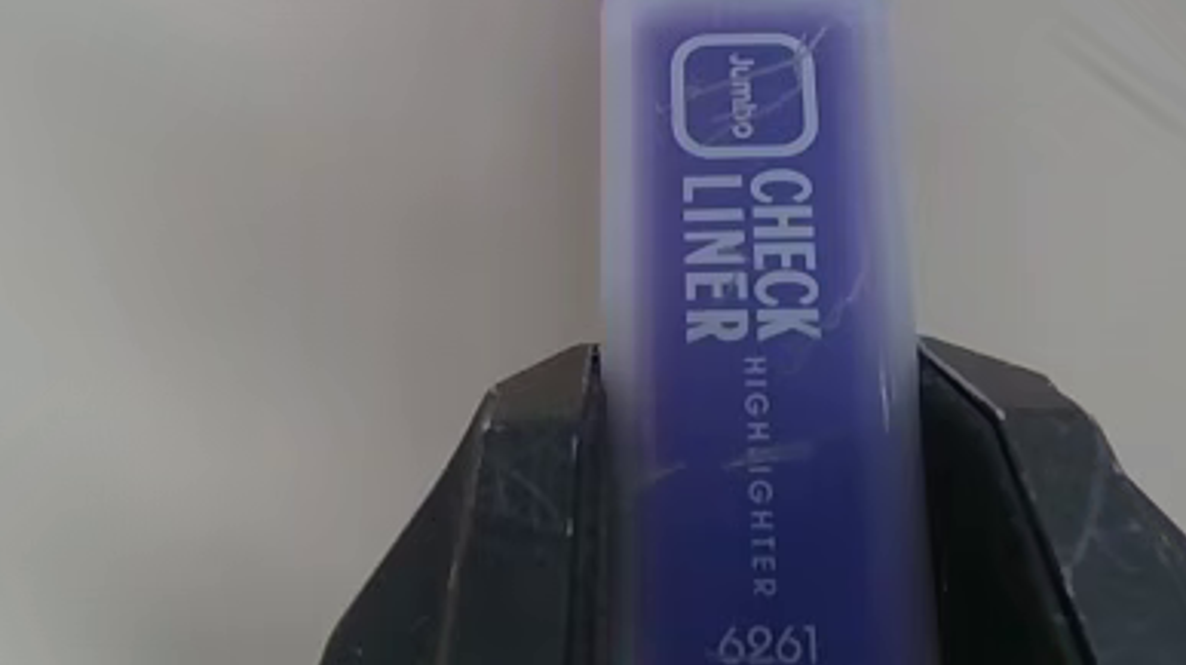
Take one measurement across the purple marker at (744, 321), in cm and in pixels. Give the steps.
Physical size ≈ 2.2 cm
Edge pixels: (607, 323), (911, 319)
Size in pixels = √((911 − 607)² + (323 − 319)²) = 304 px
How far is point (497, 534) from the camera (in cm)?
7.1
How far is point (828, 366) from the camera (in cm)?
8.4
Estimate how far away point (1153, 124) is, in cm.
11.7
